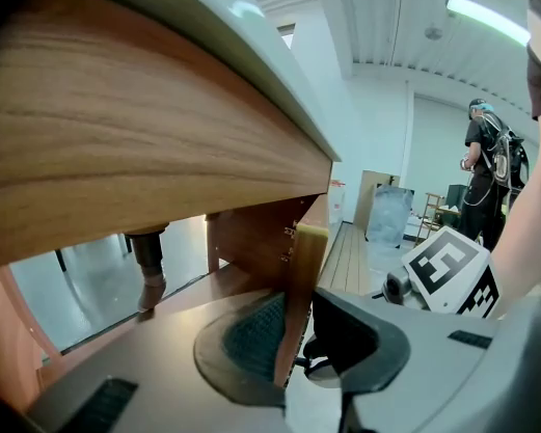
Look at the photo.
The range from the camera to the point at <363, 107> is 1.98m.
The range from the camera to the point at <232, 206> is 0.09m.
The range from the camera to the point at <310, 273> is 0.10m.
The range from the camera to the point at <441, 166> is 1.55m.
